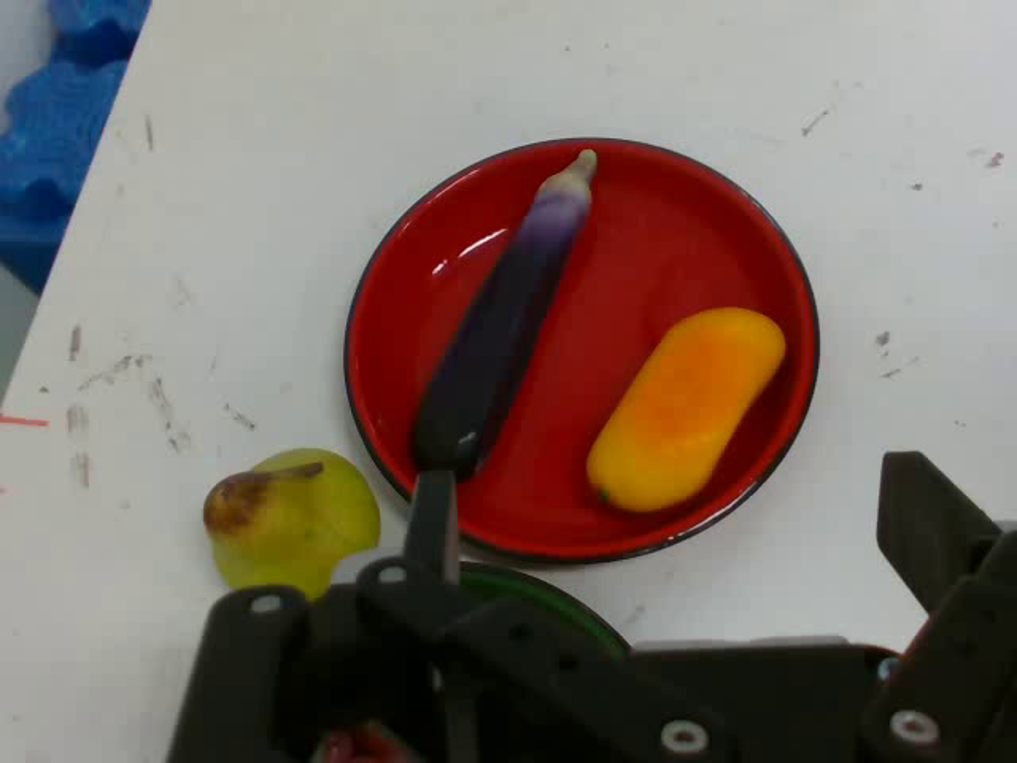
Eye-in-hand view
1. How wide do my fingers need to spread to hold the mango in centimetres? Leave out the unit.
5.3
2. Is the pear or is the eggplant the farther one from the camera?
eggplant
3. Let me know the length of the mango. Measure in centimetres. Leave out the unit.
11.3
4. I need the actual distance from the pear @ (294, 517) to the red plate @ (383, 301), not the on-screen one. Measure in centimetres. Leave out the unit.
12.8
